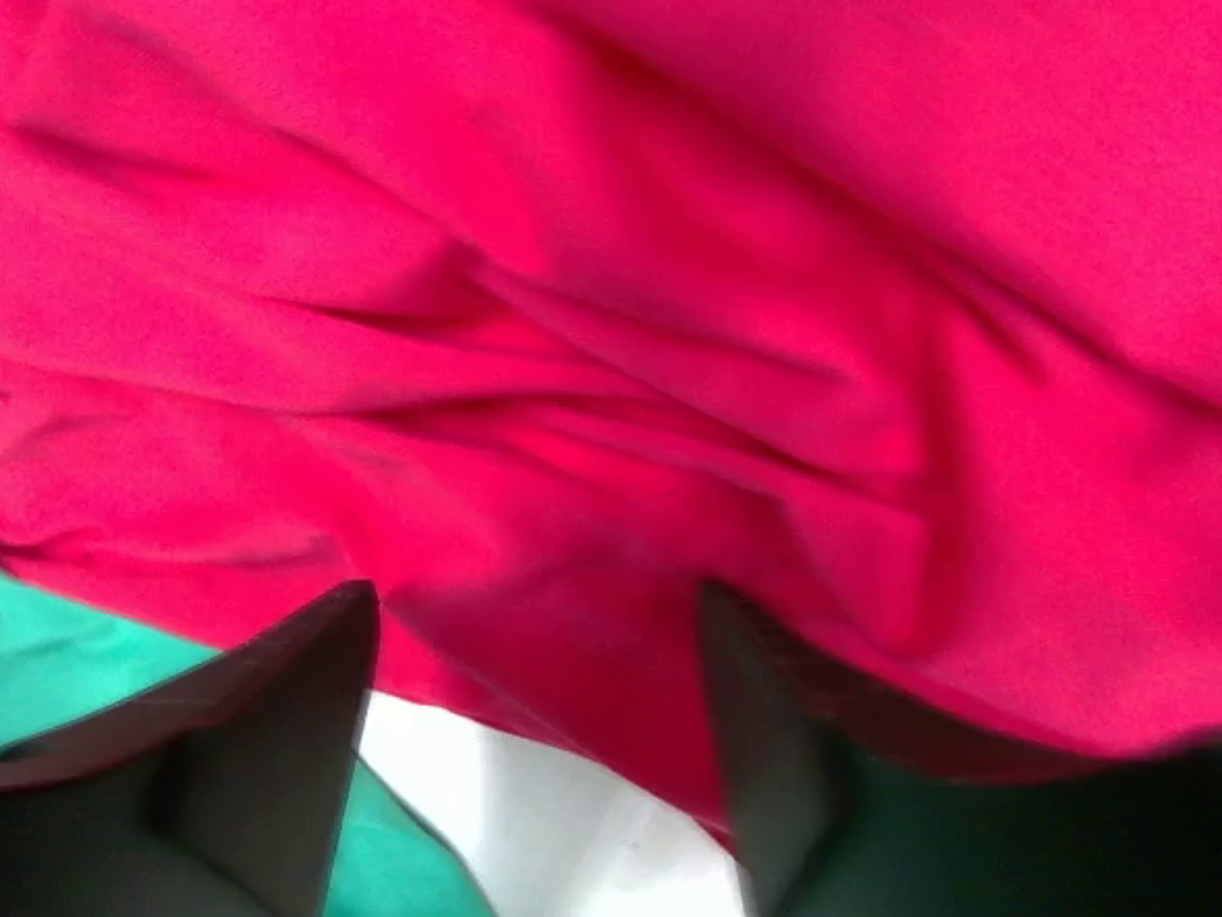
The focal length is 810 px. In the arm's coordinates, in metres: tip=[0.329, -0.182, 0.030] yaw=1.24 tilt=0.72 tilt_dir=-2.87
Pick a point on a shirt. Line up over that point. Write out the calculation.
Shirt: at (19, 664)
Where the gripper would land: (532, 597)
Gap right in the picture ~ -0.168 m
Gap up in the picture ~ -0.051 m
Picture right, in the arm's axes = (cos(yaw), sin(yaw)) = (cos(1.24), sin(1.24)) = (0.325, 0.946)
Picture up, in the arm's axes = (-sin(yaw), cos(yaw)) = (-0.946, 0.325)
Move = gap right * picture right + gap up * picture up = -0.168 * (0.325, 0.946) + (-0.051) * (-0.946, 0.325) = (-0.006, -0.176) m
Target = tip + move = (0.329, -0.182) + (-0.006, -0.176) = (0.323, -0.358) m
Length of the move = sqrt((-0.006)**2 + (-0.176)**2) = 0.176 m
Already lined up (within 0.02 m)? 0.176 >= 0.02, so no
